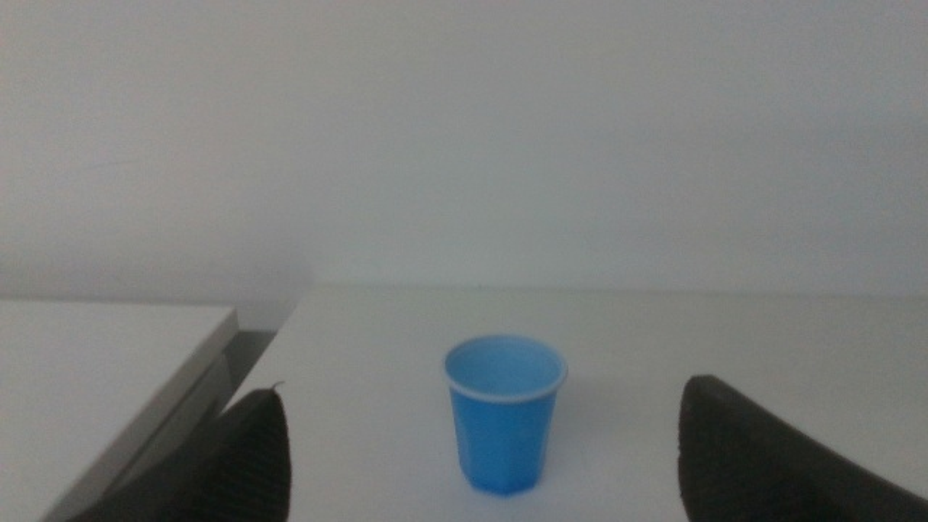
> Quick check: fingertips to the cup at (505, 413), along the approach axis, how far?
197 millimetres
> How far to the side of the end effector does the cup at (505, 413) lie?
right 18 millimetres
